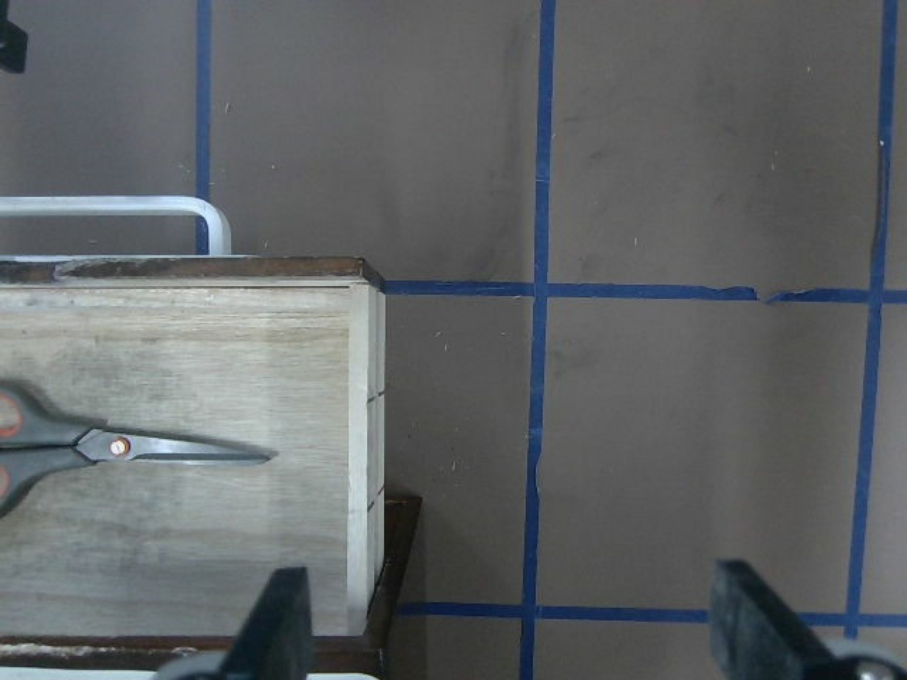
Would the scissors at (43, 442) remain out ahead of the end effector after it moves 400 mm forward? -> No
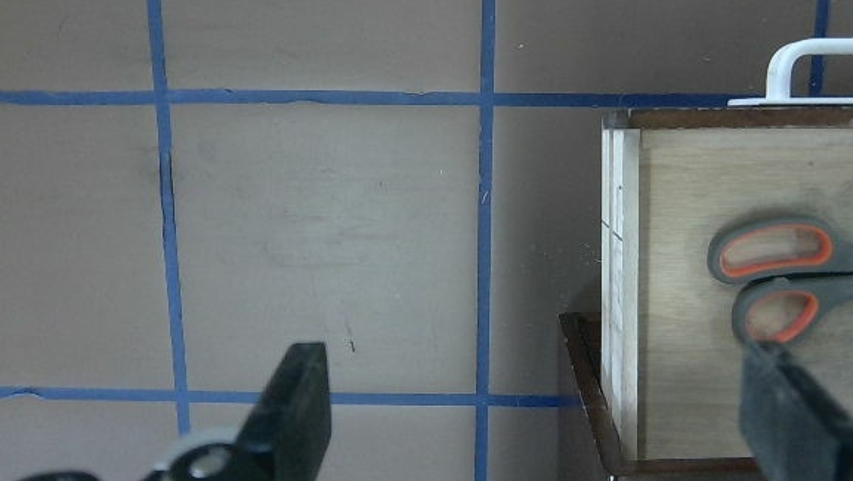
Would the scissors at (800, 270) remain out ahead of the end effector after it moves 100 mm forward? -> Yes
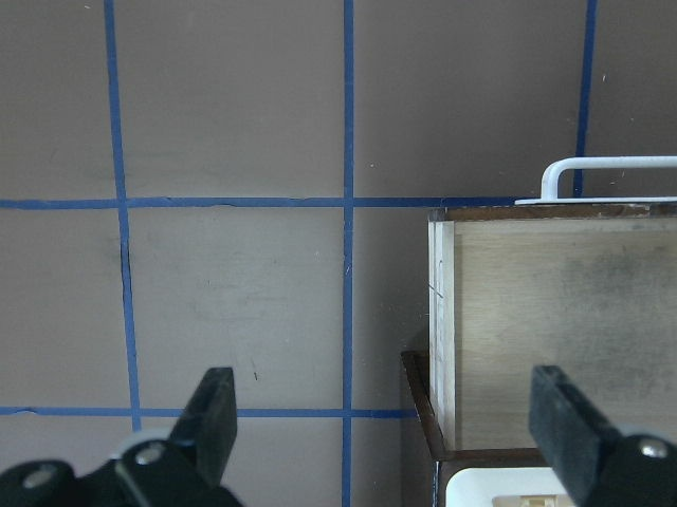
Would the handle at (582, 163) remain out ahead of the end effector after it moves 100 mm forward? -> Yes
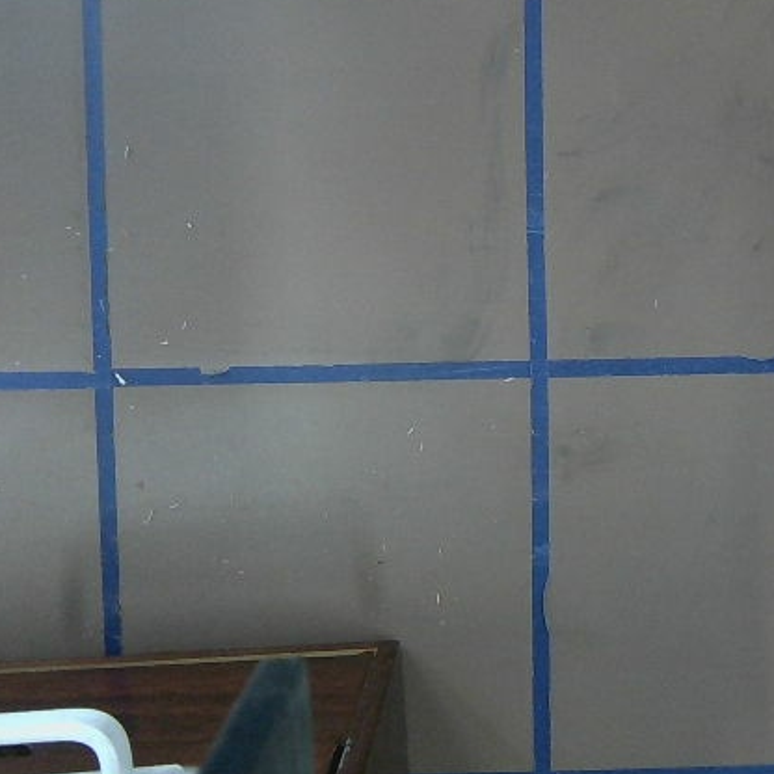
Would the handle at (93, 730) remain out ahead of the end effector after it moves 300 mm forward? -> No
